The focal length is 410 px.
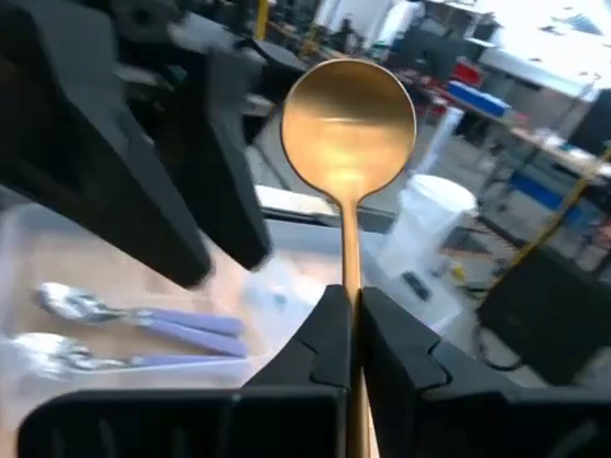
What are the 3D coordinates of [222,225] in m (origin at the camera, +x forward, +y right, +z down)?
(0.139, -0.028, -0.001)

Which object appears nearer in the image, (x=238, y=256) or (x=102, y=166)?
(x=102, y=166)

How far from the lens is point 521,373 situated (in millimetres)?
2015

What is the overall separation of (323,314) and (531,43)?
551.7cm

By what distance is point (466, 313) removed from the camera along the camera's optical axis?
2359 mm

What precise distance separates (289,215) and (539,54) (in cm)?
503.4

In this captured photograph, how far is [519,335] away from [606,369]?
57.5cm

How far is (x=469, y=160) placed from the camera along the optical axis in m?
5.100

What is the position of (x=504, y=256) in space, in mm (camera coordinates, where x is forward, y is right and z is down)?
(3445, 1708, 235)

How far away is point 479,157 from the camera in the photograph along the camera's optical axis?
16.636 ft

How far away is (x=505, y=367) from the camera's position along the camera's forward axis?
1998 millimetres

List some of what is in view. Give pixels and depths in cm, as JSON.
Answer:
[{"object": "gold spoon", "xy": [349, 134], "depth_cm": 12.2}]

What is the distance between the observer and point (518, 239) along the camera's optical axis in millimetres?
3589

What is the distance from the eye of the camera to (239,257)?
0.137 metres

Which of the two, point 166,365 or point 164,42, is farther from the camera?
point 166,365

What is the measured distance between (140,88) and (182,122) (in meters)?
0.021

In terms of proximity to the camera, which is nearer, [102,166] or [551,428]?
[551,428]

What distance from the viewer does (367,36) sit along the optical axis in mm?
4704
